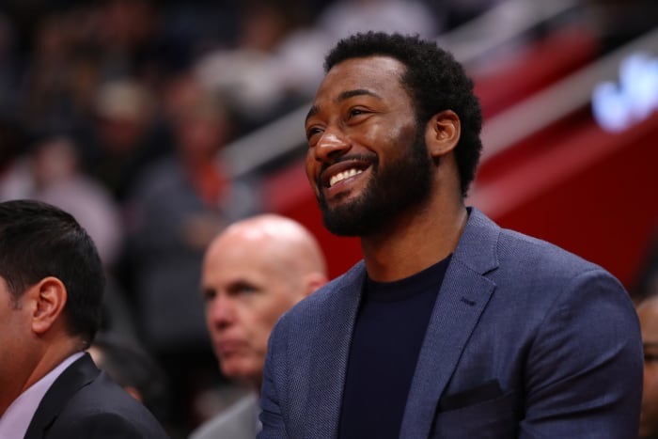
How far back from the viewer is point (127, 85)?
1573 centimetres

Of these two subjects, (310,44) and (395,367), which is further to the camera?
(310,44)

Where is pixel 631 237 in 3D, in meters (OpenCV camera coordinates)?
(1.60, 0.09, 12.45)

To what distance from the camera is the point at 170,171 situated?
12984 millimetres

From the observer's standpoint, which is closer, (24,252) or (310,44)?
(24,252)

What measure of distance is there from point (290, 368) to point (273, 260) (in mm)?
2408

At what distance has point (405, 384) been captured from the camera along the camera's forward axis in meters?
4.67

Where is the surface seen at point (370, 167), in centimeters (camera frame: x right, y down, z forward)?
(9, -11, 479)

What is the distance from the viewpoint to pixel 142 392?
23.0 feet

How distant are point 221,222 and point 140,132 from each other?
2676 millimetres

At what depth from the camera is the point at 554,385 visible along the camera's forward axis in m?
4.30

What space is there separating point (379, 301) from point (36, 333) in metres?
0.78

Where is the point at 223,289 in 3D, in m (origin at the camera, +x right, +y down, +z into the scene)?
(-0.34, 0.22, 7.47)

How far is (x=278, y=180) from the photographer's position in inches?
541

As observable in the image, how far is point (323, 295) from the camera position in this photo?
5.29 metres

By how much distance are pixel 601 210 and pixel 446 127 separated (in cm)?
770

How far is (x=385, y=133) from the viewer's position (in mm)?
4789

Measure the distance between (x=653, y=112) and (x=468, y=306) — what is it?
28.5 ft

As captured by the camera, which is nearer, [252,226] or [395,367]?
[395,367]

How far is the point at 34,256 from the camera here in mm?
5184

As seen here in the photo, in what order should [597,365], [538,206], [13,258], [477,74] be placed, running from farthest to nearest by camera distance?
[477,74], [538,206], [13,258], [597,365]

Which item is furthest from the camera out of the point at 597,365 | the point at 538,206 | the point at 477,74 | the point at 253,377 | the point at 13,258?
the point at 477,74

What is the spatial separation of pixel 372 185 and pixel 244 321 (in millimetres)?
2615
